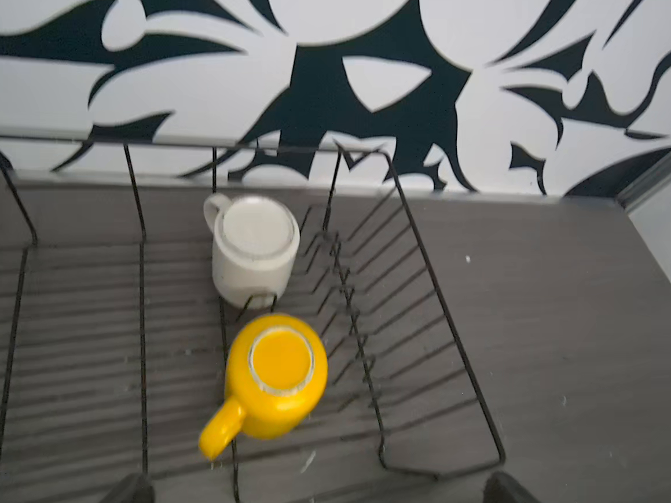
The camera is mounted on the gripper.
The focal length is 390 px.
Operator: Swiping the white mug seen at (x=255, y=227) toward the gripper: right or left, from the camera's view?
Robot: Right
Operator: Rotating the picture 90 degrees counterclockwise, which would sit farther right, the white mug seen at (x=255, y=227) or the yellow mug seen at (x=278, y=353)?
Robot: The yellow mug
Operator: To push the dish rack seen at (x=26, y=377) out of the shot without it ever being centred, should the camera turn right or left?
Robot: Right
